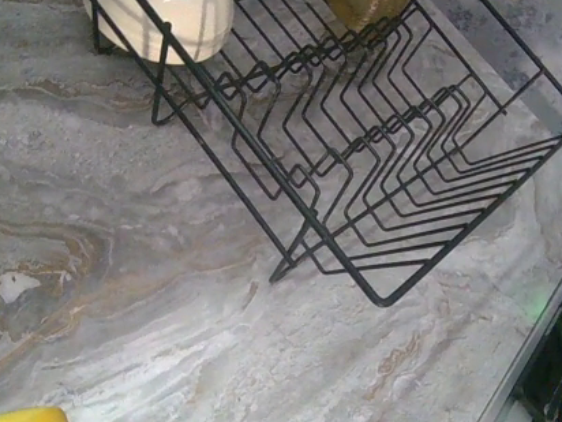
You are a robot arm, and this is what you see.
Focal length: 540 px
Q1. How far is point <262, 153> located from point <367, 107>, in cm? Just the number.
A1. 25.6

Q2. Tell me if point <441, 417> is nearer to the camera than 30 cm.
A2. no

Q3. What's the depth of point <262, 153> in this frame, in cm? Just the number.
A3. 30.7

